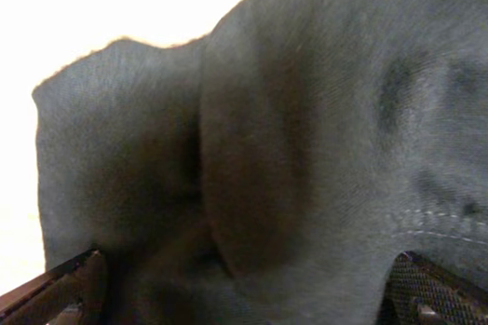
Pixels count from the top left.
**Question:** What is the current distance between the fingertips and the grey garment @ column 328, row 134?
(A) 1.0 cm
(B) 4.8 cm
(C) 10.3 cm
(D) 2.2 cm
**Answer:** (B)

